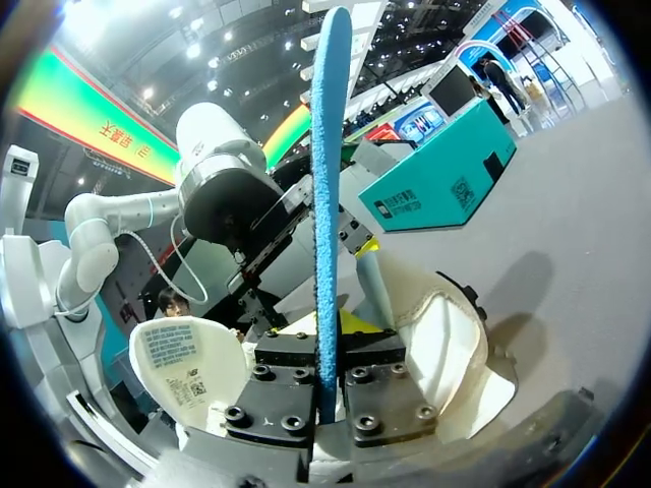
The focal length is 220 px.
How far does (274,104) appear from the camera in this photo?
5.639 meters

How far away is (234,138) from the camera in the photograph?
0.208 metres

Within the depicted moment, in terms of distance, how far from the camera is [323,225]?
0.228ft

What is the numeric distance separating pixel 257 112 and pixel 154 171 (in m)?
3.471

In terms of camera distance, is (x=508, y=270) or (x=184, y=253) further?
(x=184, y=253)

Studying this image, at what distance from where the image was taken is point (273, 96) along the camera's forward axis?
5.318m

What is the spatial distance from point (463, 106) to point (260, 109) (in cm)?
608.5

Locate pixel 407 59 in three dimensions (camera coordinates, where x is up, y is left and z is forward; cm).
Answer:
(671.9, -296.7, 587.1)

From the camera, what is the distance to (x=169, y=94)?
3.284m

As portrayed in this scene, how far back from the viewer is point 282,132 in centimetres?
625.9

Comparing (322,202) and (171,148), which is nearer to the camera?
(322,202)

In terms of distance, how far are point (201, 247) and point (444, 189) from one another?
2.772 m

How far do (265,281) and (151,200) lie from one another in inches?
86.58

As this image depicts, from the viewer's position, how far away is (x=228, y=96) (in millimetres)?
4354

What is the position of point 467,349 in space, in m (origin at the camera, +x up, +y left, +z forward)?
(-0.051, -0.060, 0.071)

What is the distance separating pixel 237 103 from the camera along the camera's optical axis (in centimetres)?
473.2

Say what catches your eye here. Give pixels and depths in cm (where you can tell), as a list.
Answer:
- shoe (449,351)
- insole (326,193): 6.9 cm

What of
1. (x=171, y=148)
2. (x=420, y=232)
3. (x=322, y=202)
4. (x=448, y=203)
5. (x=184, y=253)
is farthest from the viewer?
(x=171, y=148)
